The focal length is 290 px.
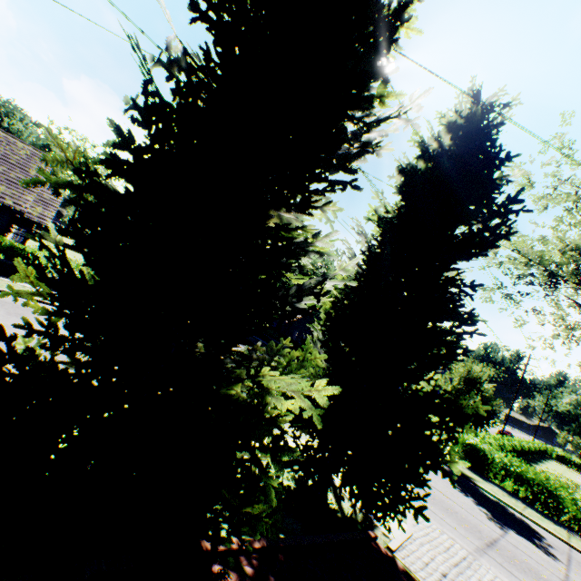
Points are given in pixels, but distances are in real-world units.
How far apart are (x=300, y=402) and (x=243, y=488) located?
130cm

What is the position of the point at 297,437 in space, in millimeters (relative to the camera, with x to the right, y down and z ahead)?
(179, 3846, 7621)

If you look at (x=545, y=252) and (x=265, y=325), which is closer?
(x=265, y=325)

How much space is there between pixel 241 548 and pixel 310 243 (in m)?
4.52

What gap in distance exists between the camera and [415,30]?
4727 millimetres

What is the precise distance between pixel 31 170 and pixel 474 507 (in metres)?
31.7

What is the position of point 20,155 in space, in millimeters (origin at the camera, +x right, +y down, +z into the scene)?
(-18318, -9143, 19703)

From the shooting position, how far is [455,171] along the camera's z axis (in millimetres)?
7602

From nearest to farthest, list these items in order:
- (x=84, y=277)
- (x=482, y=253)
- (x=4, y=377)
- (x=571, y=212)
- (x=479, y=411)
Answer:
(x=4, y=377) < (x=84, y=277) < (x=479, y=411) < (x=482, y=253) < (x=571, y=212)

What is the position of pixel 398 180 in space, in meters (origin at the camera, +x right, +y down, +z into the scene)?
(3.30, -3.36, 8.84)

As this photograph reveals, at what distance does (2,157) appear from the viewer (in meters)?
18.6

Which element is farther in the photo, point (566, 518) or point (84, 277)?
point (566, 518)

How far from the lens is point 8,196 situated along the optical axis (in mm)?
17359

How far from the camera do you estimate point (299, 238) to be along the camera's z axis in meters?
4.81

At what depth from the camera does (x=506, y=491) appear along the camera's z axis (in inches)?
669

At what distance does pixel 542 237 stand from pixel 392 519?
61.5ft

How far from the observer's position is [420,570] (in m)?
6.93

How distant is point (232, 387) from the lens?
4371mm

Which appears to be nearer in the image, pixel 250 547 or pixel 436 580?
pixel 250 547

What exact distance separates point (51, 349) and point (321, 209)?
14.6ft

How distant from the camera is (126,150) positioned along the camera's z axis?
349 cm

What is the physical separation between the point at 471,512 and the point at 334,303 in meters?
11.3

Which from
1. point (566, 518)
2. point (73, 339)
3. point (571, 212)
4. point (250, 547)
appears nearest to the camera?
point (250, 547)
